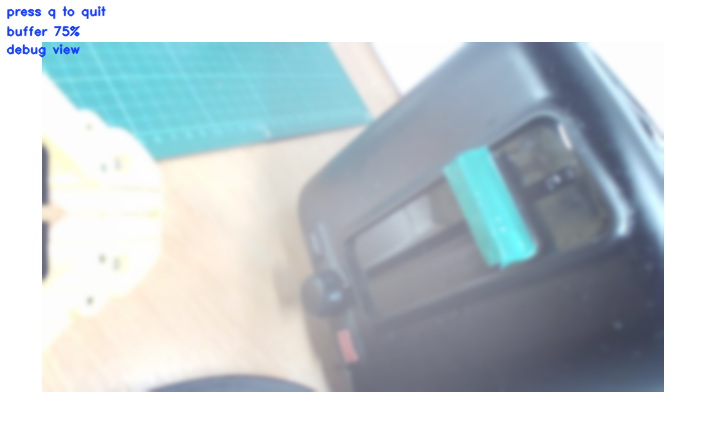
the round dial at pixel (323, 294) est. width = 1.4 inches.
